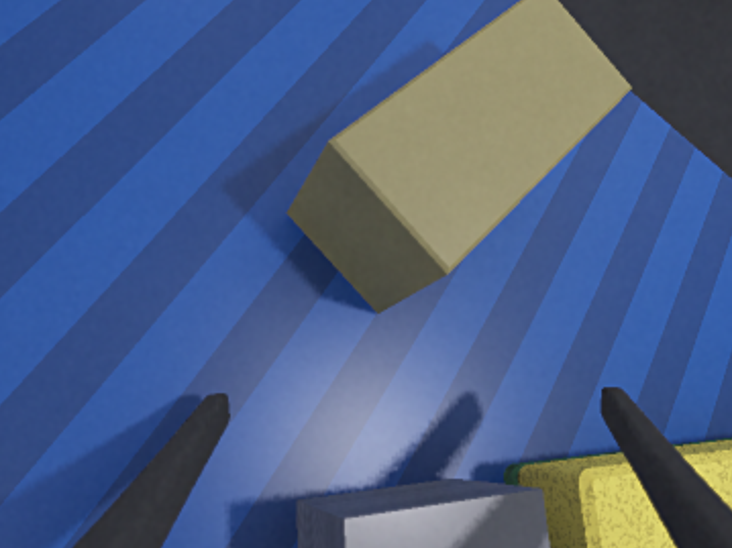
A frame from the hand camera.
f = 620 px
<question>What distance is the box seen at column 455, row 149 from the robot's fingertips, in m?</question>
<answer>My estimate: 0.052 metres.</answer>
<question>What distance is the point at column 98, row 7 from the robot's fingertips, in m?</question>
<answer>My estimate: 0.119 metres.</answer>
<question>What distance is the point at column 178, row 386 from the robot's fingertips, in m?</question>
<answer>My estimate: 0.051 metres.</answer>
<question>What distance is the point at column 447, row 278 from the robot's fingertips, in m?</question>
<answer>My estimate: 0.046 metres.</answer>
